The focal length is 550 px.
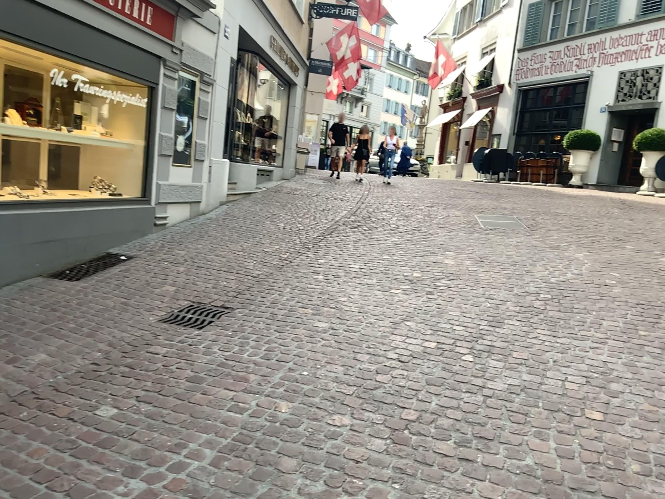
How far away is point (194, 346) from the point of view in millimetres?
3559

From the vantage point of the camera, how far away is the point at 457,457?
2377 millimetres

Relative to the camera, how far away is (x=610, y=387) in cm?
311

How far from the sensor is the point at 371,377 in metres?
3.15

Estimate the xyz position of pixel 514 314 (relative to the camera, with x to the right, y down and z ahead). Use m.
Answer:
(1.48, 0.51, 4.40)

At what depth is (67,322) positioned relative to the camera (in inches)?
150

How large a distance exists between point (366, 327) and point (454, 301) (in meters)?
1.12

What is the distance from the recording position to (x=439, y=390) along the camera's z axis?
3016 mm

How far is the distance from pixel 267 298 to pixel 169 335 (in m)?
1.15

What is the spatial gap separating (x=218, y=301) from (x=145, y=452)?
90.3 inches

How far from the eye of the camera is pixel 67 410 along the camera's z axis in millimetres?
2682

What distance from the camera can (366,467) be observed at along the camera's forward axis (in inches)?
89.4

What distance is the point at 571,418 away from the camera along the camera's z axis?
2.74 metres

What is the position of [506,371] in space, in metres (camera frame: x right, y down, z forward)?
(1.06, 0.72, 3.28)

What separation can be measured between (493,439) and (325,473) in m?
0.83

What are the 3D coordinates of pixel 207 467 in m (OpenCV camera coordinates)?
(-0.48, 0.88, 2.24)

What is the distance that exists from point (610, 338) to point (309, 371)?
2236 mm

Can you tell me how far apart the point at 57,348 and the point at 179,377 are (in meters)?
0.89
